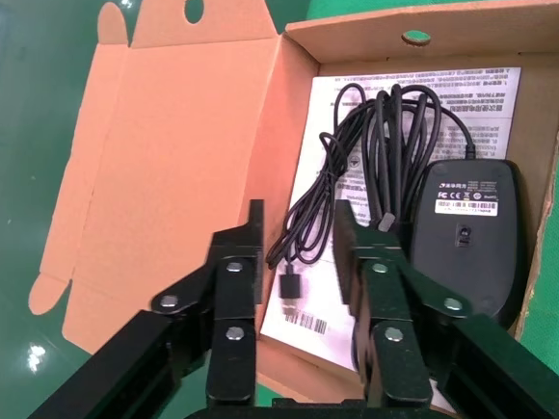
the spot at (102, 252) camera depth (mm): 376
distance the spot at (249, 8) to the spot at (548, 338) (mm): 279
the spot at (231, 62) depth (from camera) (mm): 304
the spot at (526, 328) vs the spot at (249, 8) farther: spot at (249, 8)
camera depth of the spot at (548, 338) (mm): 214
